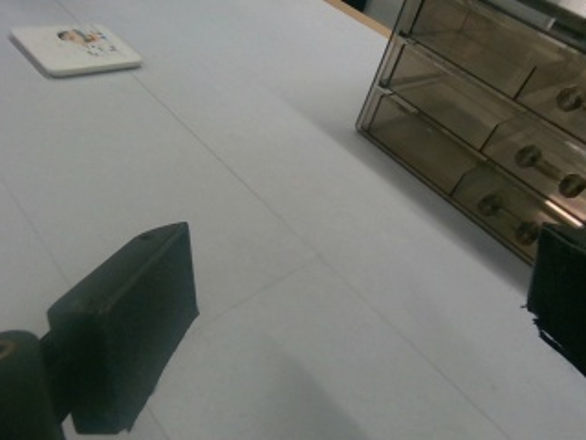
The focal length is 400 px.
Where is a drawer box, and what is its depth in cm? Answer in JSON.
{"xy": [559, 167], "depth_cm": 19.8}
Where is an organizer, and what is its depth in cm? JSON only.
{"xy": [531, 107], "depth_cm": 19.8}
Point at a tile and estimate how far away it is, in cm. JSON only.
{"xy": [297, 369], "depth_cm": 14.6}
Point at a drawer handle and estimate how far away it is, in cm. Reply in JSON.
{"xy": [530, 158], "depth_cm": 19.9}
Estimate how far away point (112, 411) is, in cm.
6.5
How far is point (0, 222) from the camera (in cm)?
15.5
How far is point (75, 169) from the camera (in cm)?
18.5
